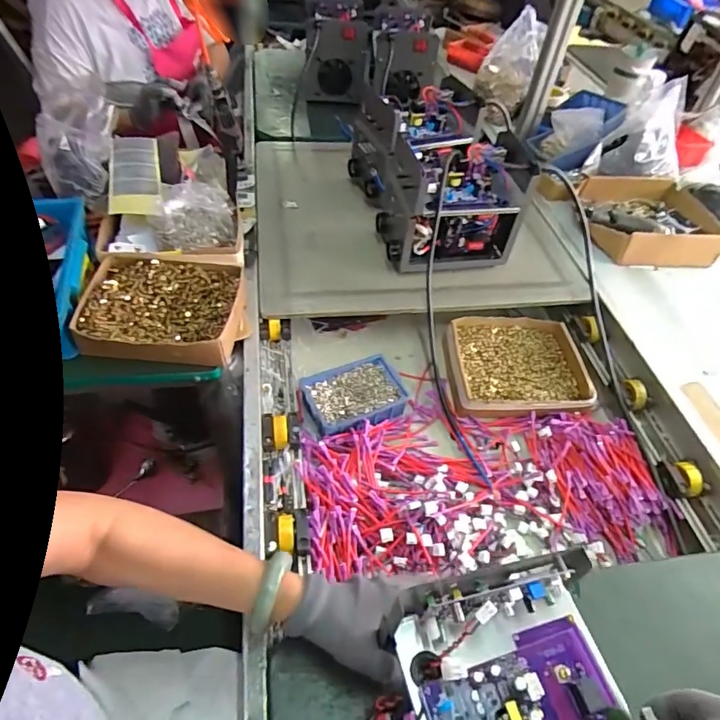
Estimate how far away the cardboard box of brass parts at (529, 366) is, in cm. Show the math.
Opposite edges: (446, 368), (587, 369)
Actual size ≈ 24.0 cm
Size in the image = √((587 - 446)² + (369 - 368)²) = 141 px
Focal length ≈ 490 px
Depth = focal length × actual size / size in the image = 490 × 24.0 / 141 = 83.4 cm
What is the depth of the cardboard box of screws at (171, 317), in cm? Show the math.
Opposite edges: (72, 316), (249, 332)
Actual size ≈ 26.8 cm
Size in the image = √((249 - 72)² + (332 - 316)²) = 178 px
Depth = focal length × actual size / size in the image = 490 × 26.8 / 178 = 73.8 cm
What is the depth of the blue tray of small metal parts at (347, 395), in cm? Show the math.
Opposite edges: (306, 411), (400, 380)
Actual size ≈ 15.4 cm
Size in the image = √((400 - 306)² + (411 - 380)²) = 99 px
Depth = focal length × actual size / size in the image = 490 × 15.4 / 99 = 76.2 cm
